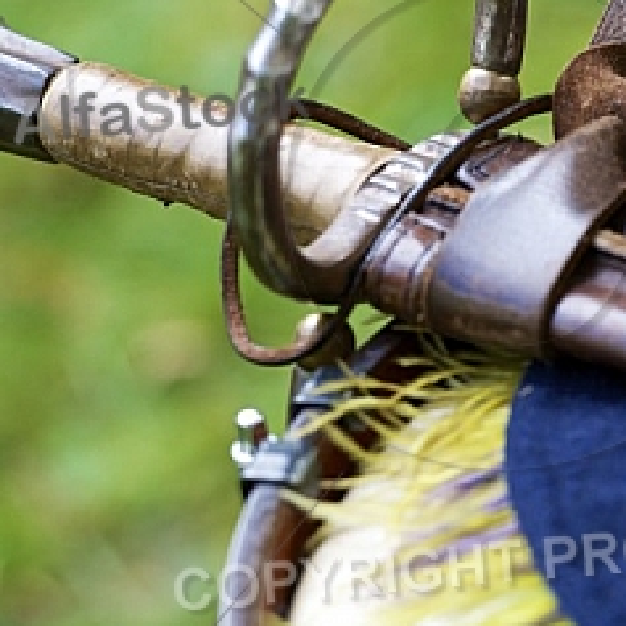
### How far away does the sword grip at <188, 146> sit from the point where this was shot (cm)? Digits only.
82.6

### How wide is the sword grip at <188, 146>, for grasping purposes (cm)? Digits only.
3.1

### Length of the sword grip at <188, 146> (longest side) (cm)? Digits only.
9.5

